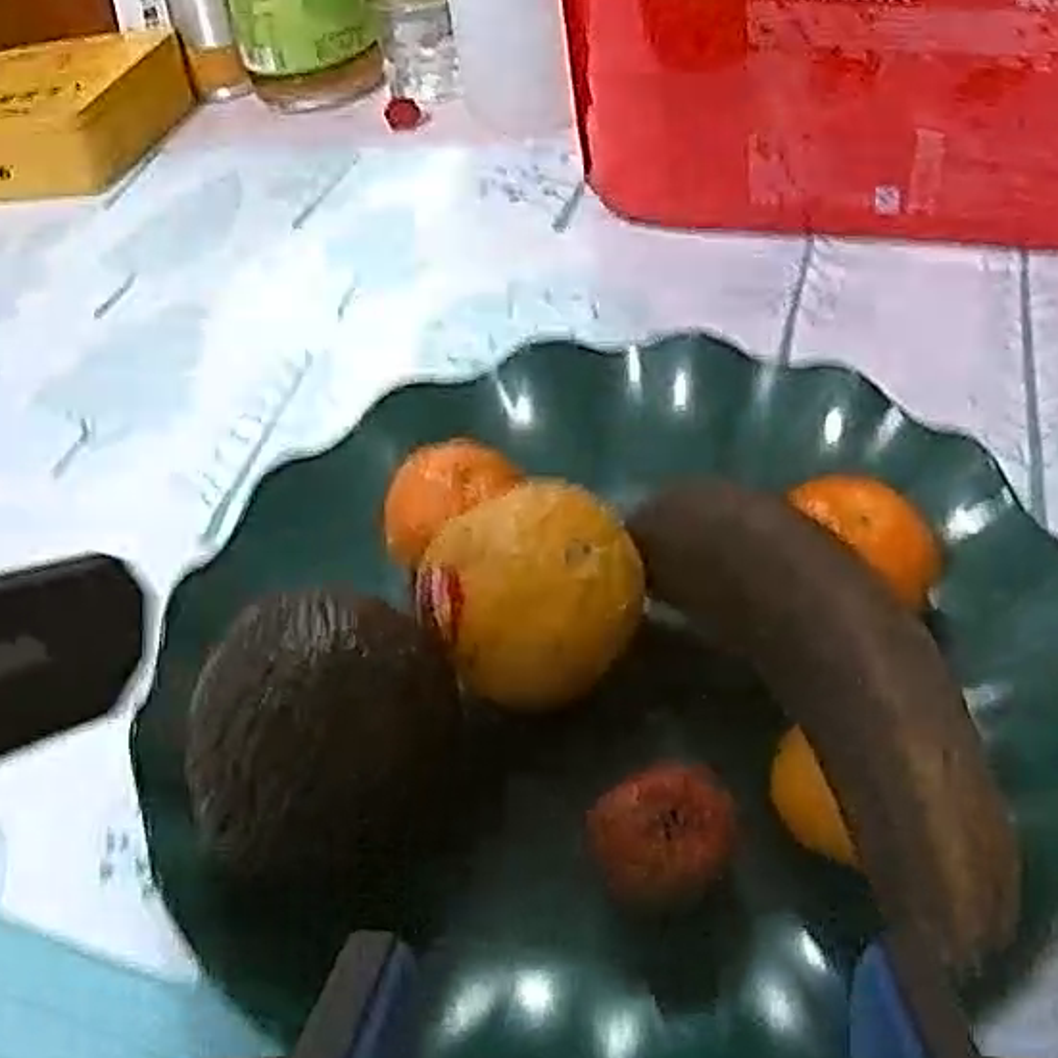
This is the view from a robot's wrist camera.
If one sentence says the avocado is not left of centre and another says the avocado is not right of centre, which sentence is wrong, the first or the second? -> the first
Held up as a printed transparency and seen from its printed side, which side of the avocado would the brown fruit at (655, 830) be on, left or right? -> right
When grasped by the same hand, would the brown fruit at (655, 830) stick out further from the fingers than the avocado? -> no
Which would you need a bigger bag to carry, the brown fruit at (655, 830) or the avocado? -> the avocado
